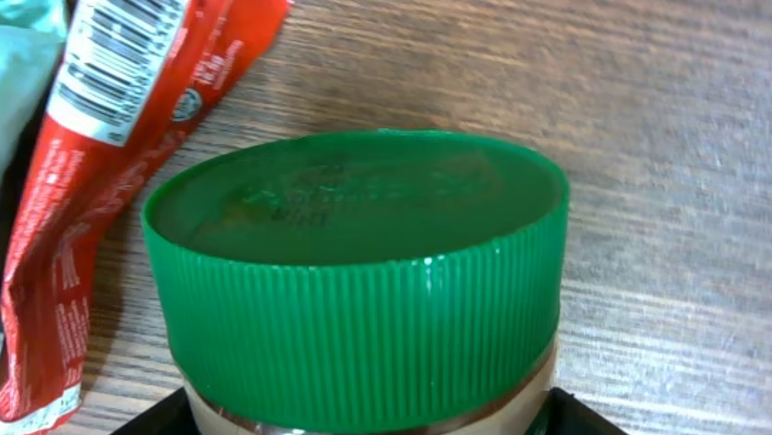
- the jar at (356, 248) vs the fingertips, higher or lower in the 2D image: higher
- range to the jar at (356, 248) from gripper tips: 5 centimeters
